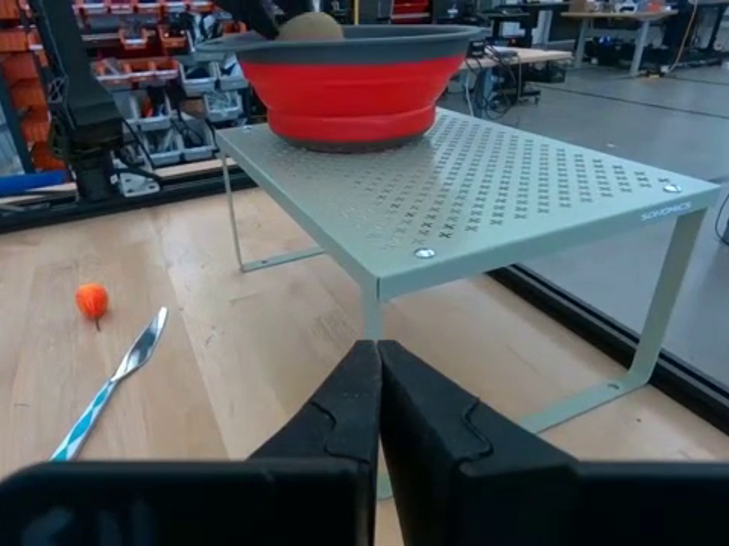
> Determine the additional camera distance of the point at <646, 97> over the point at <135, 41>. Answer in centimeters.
300.7 cm
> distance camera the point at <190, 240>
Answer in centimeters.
59.9 cm
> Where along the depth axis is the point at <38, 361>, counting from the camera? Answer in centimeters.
39.3 cm
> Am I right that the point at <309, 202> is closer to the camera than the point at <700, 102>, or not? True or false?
true
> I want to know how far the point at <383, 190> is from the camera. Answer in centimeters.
30.8 cm
